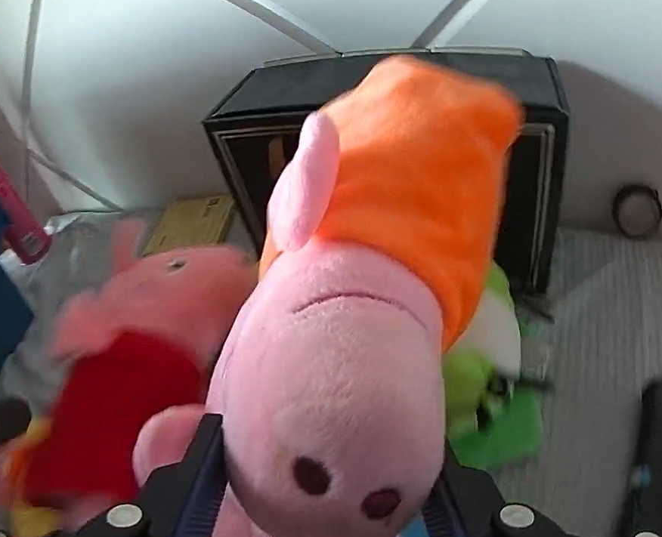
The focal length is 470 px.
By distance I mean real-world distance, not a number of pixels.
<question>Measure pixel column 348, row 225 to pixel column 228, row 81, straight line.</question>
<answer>Straight-line distance, pixel column 348, row 225 to pixel column 228, row 81: 41.0 cm.</answer>
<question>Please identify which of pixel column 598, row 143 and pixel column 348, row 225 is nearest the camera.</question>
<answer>When pixel column 598, row 143 and pixel column 348, row 225 are compared by distance to the camera, the closer is pixel column 348, row 225.</answer>
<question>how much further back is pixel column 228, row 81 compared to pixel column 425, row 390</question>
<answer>Pixel column 228, row 81 is more remote from the camera than pixel column 425, row 390 by 37.5 cm.</answer>
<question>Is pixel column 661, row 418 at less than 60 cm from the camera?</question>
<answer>Yes</answer>
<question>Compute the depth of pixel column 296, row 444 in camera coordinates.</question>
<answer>Pixel column 296, row 444 is at a depth of 8.8 cm.</answer>
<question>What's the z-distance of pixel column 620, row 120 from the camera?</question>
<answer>From the lens, pixel column 620, row 120 is about 36.1 cm away.</answer>
